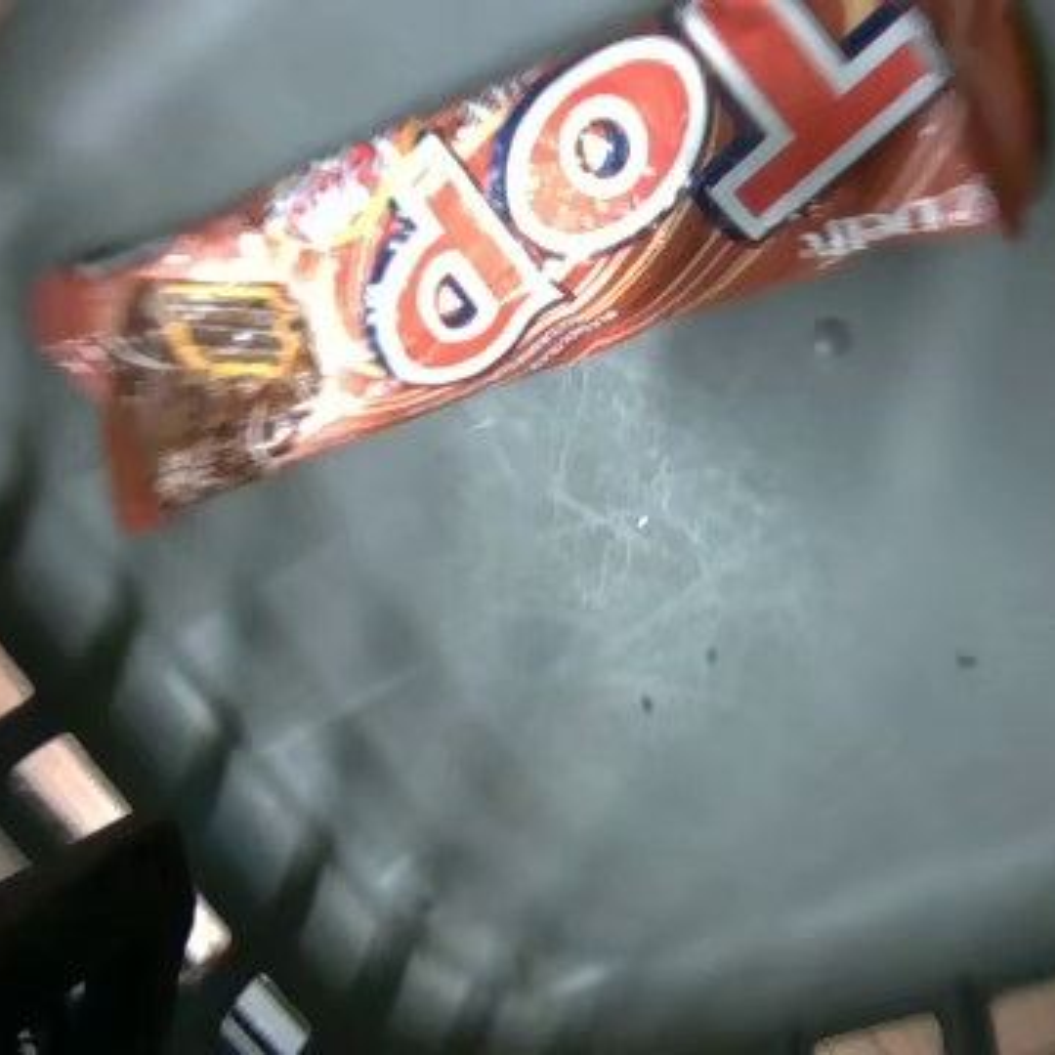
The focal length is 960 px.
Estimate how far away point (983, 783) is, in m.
0.17
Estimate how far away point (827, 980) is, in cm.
18.6
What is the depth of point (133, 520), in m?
0.20
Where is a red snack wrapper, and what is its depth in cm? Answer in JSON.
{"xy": [780, 133], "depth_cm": 13.1}
